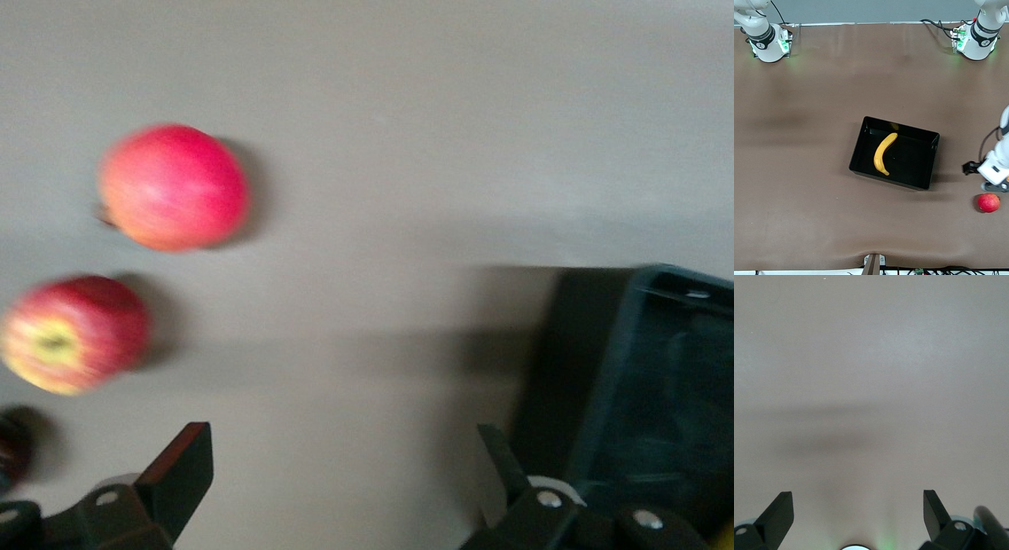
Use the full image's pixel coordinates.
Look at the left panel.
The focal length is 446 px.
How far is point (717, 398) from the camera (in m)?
0.331
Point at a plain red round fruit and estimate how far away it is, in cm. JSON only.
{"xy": [174, 187], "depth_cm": 23.4}
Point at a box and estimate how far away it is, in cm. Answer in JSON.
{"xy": [643, 379], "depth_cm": 32.7}
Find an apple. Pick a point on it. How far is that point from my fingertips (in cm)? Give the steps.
Where the fingertips would meet: at (342, 448), depth ≈ 16.4 cm
Apple: at (72, 332), depth ≈ 24.8 cm
Forward = object depth - fingertip depth = 24.8 - 16.4 = 8.4 cm
Right of the fingertips ≈ -15.7 cm
Down from the fingertips ≈ -3.2 cm
Distance = sqrt(forward^2 + right^2 + down^2) = sqrt(8.4^2 + (-15.7)^2 + (-3.2)^2) = 18.1 cm
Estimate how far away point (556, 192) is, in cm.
31.1
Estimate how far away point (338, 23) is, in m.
0.294
